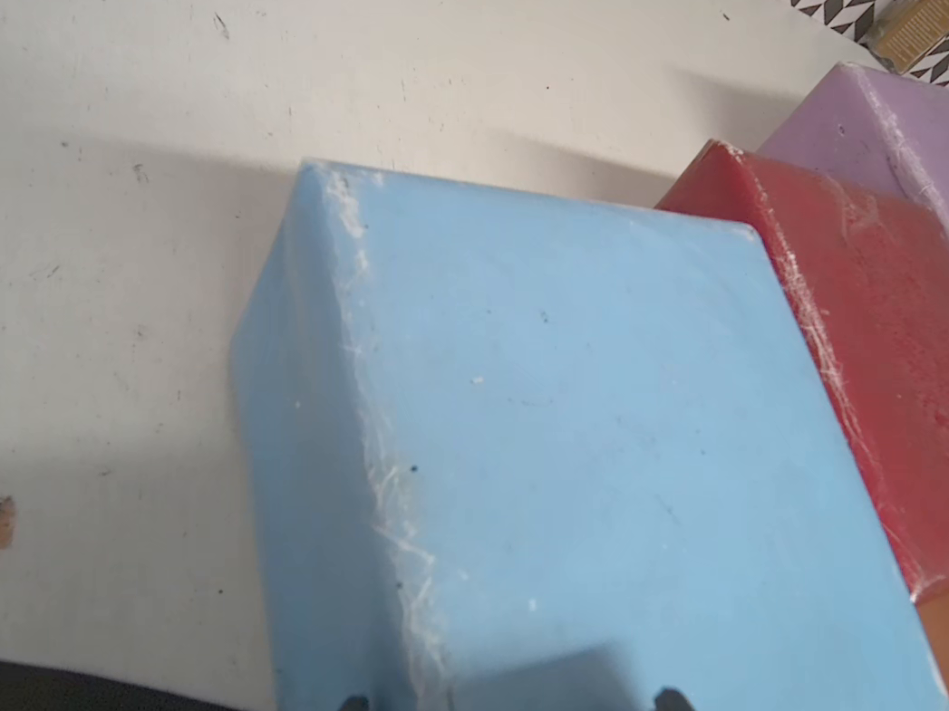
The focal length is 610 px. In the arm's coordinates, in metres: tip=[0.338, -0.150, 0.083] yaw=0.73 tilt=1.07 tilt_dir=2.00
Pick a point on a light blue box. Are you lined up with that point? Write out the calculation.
Light blue box: pixel (564, 511)
Spot straight below the gripper: (462, 695)
Gap right in the image ≈ 0.018 m
Gap up in the image ≈ 0.028 m
Image right, in the arm's axes = (cos(yaw), sin(yaw)) = (cos(0.73), sin(0.73)) = (0.745, 0.667)
Image up, in the arm's axes = (-sin(yaw), cos(yaw)) = (-0.667, 0.745)
Move = gap right × image right + gap up × image up = 0.018 × (0.745, 0.667) + 0.028 × (-0.667, 0.745) = (-0.005, 0.033) m
Goal = tip + move = (0.338, -0.150) + (-0.005, 0.033) = (0.333, -0.117) m
Length of the move = √((-0.005)² + 0.033²) = 0.033 m
Lined up (within 0.02 m)? 0.033 ≥ 0.02, so no
